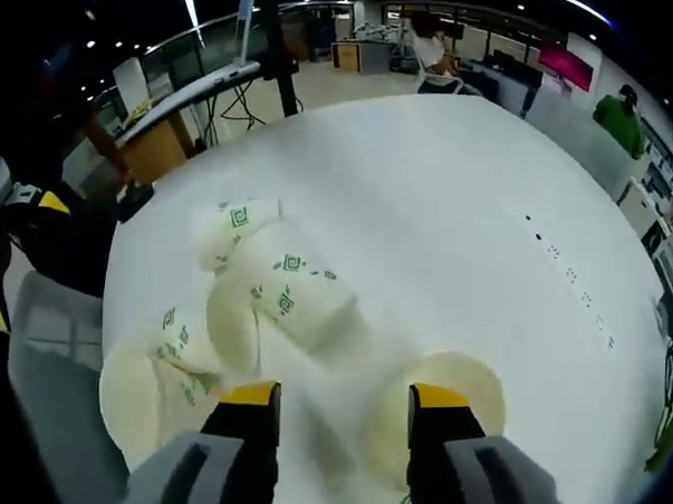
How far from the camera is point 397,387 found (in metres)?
0.159

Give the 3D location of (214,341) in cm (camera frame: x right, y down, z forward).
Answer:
(-8.0, 5.7, 13.0)

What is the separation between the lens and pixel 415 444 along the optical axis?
0.062 m

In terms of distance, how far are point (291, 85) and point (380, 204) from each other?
0.422m

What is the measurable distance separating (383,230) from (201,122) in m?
1.712

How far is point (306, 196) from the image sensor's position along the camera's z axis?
29.2 centimetres

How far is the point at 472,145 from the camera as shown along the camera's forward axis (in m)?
0.377

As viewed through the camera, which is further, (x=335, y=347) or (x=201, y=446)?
(x=335, y=347)

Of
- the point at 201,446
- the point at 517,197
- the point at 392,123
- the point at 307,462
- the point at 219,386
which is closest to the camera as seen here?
the point at 201,446

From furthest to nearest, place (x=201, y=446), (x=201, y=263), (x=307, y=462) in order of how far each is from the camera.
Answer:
(x=201, y=263) → (x=307, y=462) → (x=201, y=446)

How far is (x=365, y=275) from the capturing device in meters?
0.221

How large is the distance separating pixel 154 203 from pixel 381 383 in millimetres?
460

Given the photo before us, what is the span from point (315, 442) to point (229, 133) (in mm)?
2660

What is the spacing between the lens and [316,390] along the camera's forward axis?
0.530ft

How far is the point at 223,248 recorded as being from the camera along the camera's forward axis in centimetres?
19.9

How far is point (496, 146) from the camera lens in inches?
15.11

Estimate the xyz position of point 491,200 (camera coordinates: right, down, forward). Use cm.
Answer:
(22.2, -8.0, 27.9)

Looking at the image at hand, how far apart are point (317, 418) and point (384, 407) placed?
2.10 inches

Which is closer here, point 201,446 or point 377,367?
point 201,446

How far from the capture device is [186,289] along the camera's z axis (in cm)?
22.4

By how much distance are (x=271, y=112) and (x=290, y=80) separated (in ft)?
7.272

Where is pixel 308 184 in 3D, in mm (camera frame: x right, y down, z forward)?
(-38, -92, 307)

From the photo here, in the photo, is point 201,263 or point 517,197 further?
point 517,197
